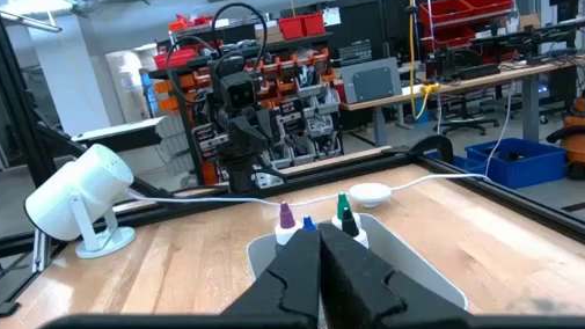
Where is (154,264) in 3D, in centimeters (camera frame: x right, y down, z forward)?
(-20.9, 15.2, 56.0)

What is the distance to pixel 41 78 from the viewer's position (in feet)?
14.400

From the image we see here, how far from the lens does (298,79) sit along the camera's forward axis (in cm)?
221.9

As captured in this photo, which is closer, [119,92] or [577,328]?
[577,328]

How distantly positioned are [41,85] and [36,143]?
460.6 cm

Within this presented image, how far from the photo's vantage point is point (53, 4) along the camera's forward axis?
3937mm

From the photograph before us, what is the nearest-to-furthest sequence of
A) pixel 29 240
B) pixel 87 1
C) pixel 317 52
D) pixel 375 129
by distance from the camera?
1. pixel 29 240
2. pixel 317 52
3. pixel 375 129
4. pixel 87 1

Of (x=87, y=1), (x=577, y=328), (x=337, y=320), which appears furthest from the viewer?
(x=87, y=1)

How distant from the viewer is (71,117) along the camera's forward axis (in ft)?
14.847

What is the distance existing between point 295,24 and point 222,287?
2002mm

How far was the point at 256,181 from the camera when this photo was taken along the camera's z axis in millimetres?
780

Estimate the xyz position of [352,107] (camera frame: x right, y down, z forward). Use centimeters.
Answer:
(35.5, -33.9, 225.2)

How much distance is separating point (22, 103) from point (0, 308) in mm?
351

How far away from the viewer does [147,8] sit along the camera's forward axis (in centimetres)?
447.3

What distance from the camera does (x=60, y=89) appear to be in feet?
14.575

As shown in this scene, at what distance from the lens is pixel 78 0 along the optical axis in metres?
4.171

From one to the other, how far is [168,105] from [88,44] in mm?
2705

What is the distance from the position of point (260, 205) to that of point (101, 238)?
0.293 m

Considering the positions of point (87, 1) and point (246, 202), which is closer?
point (246, 202)

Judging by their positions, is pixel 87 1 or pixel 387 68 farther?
pixel 87 1

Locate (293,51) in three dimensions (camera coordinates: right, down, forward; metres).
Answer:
(0.005, -0.660, 2.218)

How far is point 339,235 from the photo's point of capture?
0.093 meters

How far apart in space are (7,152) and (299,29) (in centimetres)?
373.7
